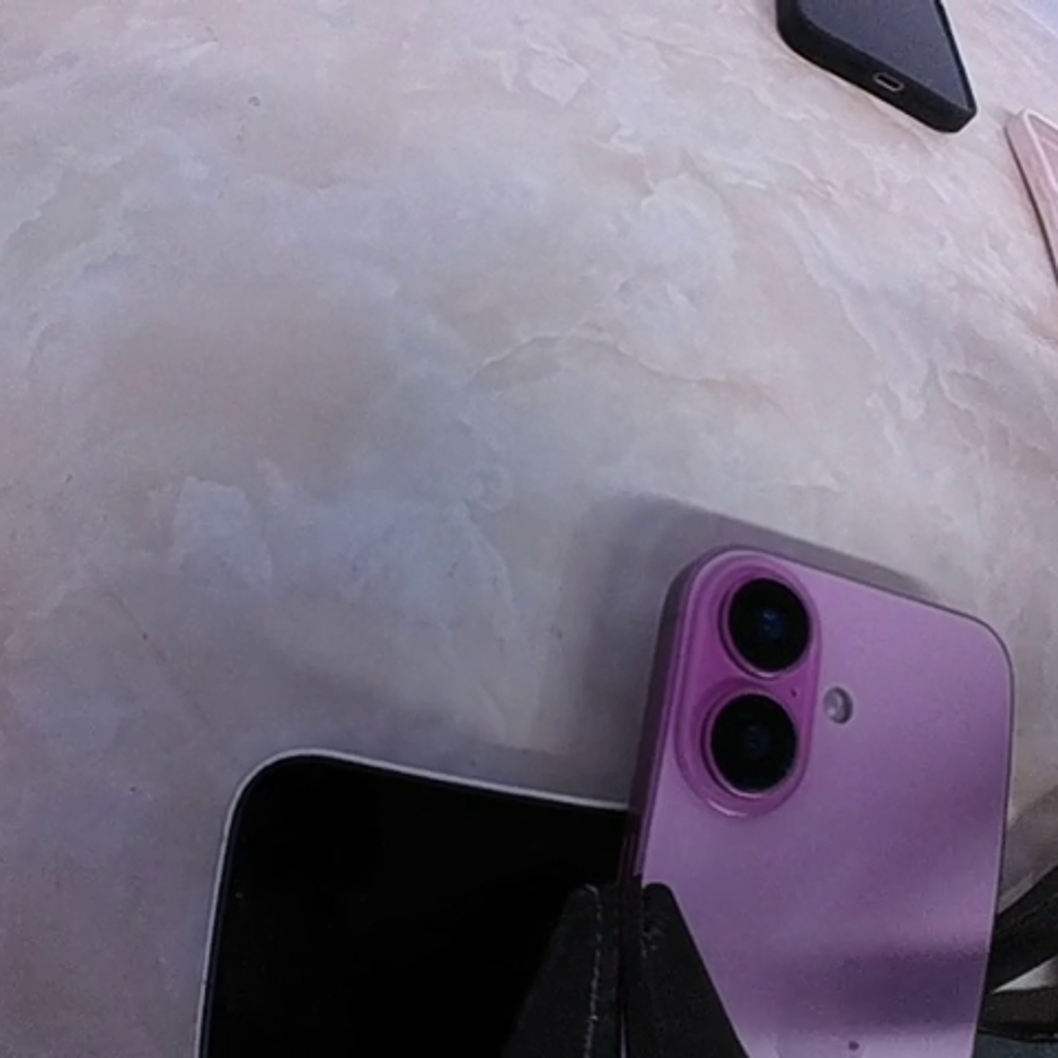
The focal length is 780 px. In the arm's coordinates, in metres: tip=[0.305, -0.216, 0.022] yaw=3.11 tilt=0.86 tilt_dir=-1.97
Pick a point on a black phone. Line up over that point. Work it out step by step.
Black phone: pixel (389, 902)
Spot straight below the gripper: (569, 897)
Gap right in the image ≈ -0.029 m
Gap up in the image ≈ 0.001 m
Image right, in the arm's axes = (cos(yaw), sin(yaw)) = (cos(3.11), sin(3.11)) = (-1.000, 0.032)
Image up, in the arm's axes = (-sin(yaw), cos(yaw)) = (-0.032, -1.000)
Move = gap right * image right + gap up * image up = -0.029 * (-1.000, 0.032) + 0.001 * (-0.032, -1.000) = (0.029, -0.002) m
Target = tip + move = (0.305, -0.216) + (0.029, -0.002) = (0.334, -0.218) m
Length of the move = sqrt(0.029^2 + (-0.002)^2) = 0.029 m
Lined up before the move (within 0.02 m)? 0.029 >= 0.02, so no
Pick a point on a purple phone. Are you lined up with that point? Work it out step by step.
Purple phone: pixel (818, 805)
Spot straight below the gripper: (569, 897)
Gap right in the image ≈ 0.033 m
Gap up in the image ≈ 0.013 m
Image right, in the arm's axes = (cos(yaw), sin(yaw)) = (cos(3.11), sin(3.11)) = (-1.000, 0.032)
Image up, in the arm's axes = (-sin(yaw), cos(yaw)) = (-0.032, -1.000)
Move = gap right * image right + gap up * image up = 0.033 * (-1.000, 0.032) + 0.013 * (-0.032, -1.000) = (-0.033, -0.012) m
Target = tip + move = (0.305, -0.216) + (-0.033, -0.012) = (0.272, -0.228) m
Length of the move = sqrt((-0.033)^2 + (-0.012)^2) = 0.035 m
Lined up (within 0.02 m)? 0.035 >= 0.02, so no
